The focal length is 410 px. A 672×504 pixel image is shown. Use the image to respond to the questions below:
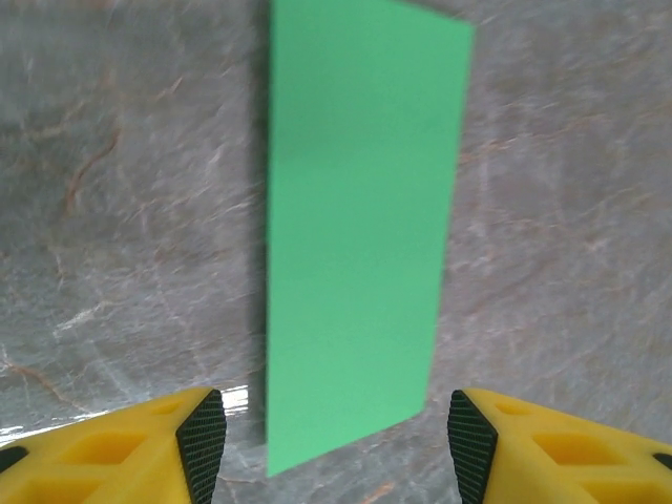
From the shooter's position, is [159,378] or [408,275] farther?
[408,275]

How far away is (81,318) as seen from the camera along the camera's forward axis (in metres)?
0.131

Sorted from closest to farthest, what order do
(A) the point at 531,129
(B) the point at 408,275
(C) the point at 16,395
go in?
(C) the point at 16,395 → (B) the point at 408,275 → (A) the point at 531,129

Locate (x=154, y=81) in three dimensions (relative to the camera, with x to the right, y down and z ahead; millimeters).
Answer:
(-55, -54, 128)

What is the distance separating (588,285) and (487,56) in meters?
0.198

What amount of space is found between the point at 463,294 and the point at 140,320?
166mm

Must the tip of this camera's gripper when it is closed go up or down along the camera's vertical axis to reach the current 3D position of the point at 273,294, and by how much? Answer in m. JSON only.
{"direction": "up", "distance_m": 0.019}

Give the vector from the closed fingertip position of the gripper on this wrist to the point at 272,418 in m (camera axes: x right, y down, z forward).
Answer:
(-0.026, 0.034, 0.078)

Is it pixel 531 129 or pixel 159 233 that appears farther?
pixel 531 129

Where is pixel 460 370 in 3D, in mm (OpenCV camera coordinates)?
(77, 69, 244)

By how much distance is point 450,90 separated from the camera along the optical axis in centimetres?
19.1

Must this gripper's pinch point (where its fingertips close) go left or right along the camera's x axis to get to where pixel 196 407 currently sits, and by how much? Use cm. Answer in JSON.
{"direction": "left", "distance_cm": 2.7}

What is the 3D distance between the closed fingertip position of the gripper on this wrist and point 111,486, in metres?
0.049

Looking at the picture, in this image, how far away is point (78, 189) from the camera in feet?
0.404

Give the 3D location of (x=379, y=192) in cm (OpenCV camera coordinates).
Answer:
(2.1, -2.6, 18.0)

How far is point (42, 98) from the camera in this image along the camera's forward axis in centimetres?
11.4

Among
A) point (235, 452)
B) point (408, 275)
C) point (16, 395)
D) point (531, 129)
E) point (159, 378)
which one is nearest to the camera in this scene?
point (16, 395)

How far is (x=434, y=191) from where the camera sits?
0.199 metres

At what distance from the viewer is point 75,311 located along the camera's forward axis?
0.425 ft

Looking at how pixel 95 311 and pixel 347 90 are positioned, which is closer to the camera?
pixel 95 311

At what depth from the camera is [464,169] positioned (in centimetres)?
21.0

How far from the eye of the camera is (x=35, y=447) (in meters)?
0.064

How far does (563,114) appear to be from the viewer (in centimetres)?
24.5

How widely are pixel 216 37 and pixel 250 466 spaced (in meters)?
0.169

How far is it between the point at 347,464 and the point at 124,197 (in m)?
0.166

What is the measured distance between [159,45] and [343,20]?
67mm

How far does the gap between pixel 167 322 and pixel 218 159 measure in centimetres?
6.1
